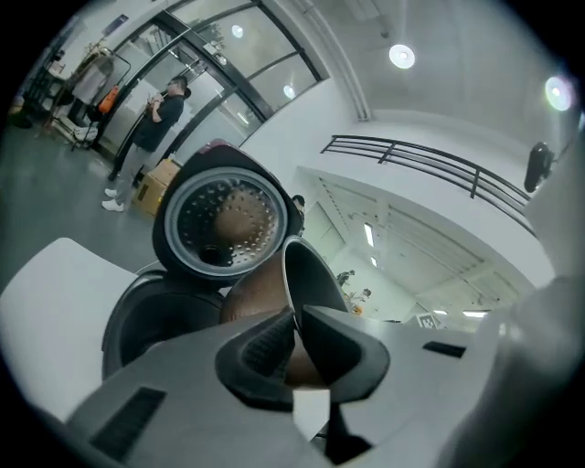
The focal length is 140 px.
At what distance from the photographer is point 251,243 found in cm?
29.7

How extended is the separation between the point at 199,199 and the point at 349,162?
9.044 feet

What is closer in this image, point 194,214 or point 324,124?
point 194,214

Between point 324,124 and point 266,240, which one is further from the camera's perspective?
point 324,124

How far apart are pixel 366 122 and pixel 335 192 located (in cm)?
224.1

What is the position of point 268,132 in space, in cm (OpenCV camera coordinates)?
(-55.8, -211.5, 239.4)

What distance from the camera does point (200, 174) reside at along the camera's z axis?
175mm

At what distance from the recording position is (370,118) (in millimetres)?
2765

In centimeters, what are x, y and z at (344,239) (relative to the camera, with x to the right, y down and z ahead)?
(206.2, 10.7, 567.8)

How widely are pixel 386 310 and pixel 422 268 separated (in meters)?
3.03

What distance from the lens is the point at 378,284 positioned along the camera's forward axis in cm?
521.1

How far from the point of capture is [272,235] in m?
0.31

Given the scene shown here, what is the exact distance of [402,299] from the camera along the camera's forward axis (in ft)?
14.93

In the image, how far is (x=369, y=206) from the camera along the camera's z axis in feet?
9.02

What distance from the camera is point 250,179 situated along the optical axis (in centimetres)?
22.0

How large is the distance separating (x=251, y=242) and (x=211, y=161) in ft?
0.59

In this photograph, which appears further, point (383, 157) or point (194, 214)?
point (383, 157)
